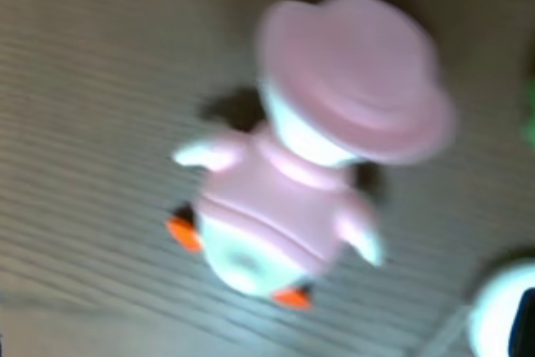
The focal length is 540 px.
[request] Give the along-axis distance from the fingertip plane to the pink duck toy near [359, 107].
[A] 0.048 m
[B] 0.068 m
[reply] B
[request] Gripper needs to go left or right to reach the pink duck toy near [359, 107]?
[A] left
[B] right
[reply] B
